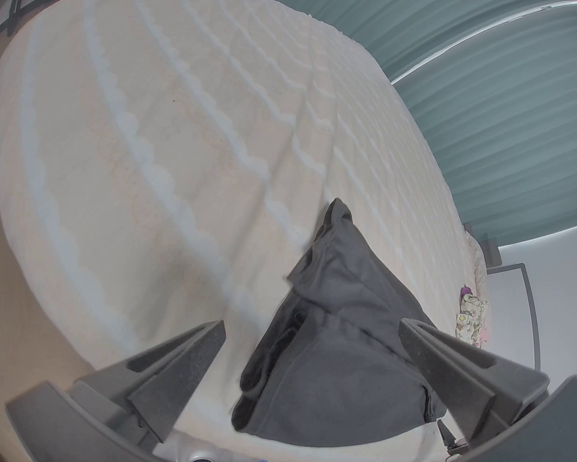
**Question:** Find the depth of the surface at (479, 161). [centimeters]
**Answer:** 99.4 cm.

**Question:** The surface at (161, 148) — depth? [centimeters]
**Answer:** 12.4 cm.

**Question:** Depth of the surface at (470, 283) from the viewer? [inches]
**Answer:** 30.3 in.

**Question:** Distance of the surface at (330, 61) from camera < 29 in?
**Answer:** Yes.

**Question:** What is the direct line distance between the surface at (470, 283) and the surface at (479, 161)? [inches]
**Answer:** 39.4 in.

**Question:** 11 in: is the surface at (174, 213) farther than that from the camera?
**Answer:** No.

